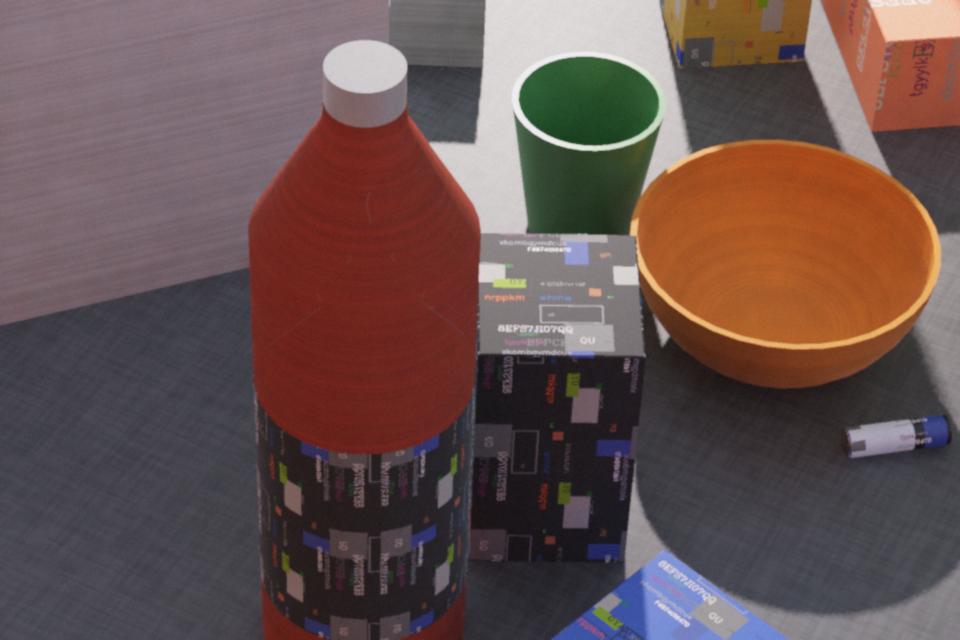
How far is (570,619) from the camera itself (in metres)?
1.19

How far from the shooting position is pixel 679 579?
112.6cm

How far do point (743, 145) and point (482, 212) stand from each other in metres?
0.14

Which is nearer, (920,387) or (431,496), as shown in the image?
(431,496)

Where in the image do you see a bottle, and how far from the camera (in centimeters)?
(364, 369), 101.5 centimeters

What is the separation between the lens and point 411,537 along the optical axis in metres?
1.09

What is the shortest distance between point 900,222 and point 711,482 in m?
0.17

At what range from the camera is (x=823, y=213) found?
1.35 meters

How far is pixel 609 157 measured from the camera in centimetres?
130.1

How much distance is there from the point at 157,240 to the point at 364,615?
27.8 centimetres

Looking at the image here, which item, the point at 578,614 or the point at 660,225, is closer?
the point at 578,614

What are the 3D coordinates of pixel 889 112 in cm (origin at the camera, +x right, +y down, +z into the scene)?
(21.6, -10.9, 143.1)

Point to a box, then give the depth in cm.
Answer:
[555, 397], 114.2 cm

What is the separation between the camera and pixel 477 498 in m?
1.19

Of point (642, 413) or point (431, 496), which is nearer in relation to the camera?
point (431, 496)

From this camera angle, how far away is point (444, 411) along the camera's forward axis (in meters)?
1.05

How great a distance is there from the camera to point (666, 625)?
1109mm

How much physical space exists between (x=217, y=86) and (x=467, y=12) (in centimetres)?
21.8

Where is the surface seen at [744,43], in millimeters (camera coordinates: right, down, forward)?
(143, -149, 1465)
